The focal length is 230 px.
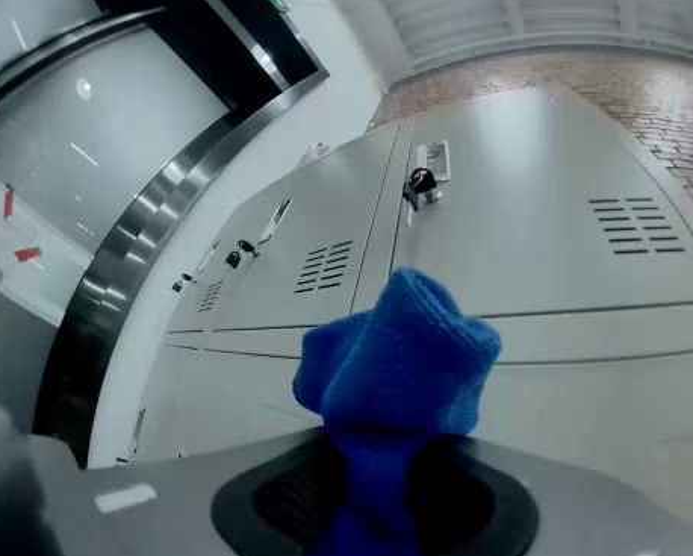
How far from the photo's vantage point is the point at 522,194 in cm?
16.4

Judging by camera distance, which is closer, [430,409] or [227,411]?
[430,409]

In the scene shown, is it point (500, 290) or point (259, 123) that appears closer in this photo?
point (500, 290)

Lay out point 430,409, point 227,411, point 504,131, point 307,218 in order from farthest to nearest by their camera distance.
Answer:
point 307,218 → point 504,131 → point 227,411 → point 430,409

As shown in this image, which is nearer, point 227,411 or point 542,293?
point 542,293

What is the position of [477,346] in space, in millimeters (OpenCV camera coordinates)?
(36, 18, 55)

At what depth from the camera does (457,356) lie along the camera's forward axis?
0.06 metres

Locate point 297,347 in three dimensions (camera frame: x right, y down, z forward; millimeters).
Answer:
(-46, 63, 204)

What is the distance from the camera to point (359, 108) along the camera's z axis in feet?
6.53

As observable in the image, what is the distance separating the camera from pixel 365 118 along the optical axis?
205.2cm

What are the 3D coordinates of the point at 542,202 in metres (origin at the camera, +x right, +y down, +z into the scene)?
(0.159, -0.070, 0.149)

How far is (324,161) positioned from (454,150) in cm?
31.6

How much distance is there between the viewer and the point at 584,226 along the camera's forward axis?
116 millimetres

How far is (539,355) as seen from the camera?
9.5cm

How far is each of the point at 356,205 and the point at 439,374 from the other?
10.52 inches

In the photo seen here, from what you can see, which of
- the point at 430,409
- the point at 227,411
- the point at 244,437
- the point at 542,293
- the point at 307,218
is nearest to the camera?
the point at 430,409

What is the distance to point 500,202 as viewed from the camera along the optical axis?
6.81 inches

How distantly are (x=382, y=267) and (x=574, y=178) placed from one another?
200mm

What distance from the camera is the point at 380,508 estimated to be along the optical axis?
6.6 centimetres

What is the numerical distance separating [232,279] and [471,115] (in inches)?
18.89

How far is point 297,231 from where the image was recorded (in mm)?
349

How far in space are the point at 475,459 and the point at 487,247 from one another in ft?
0.48

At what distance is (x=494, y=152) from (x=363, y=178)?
7.13 inches
